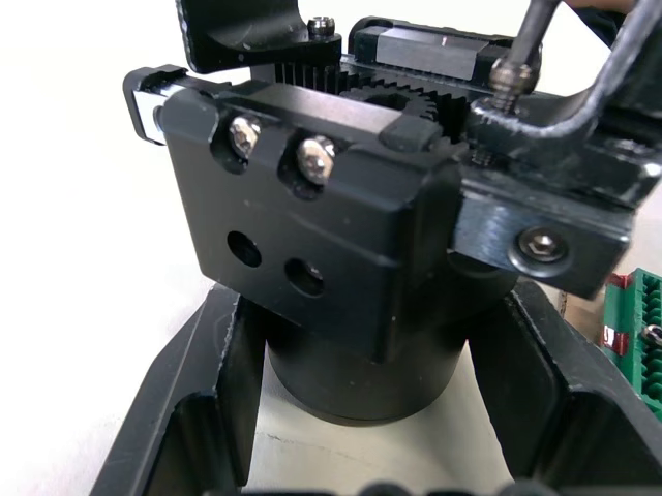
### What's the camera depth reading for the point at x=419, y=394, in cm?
7.9cm.

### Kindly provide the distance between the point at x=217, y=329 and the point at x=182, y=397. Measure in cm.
1.3cm.

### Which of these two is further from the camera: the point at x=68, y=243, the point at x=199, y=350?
The point at x=68, y=243.

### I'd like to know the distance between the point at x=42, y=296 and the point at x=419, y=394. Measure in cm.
9.7cm.

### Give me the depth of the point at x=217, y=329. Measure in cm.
6.6cm.

